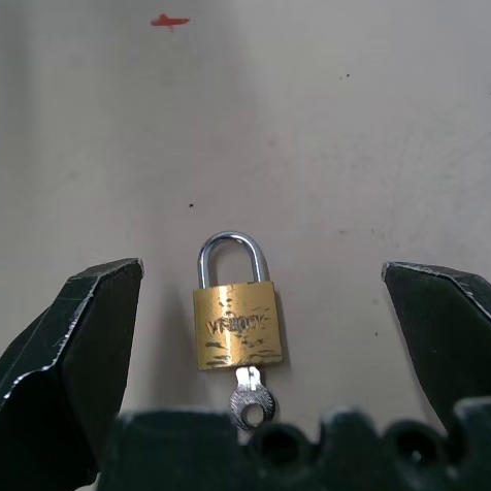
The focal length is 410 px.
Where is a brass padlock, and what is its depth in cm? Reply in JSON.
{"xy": [236, 324], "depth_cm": 10.4}
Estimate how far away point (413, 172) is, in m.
0.123
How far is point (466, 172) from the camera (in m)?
0.121
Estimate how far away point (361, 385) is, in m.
0.099
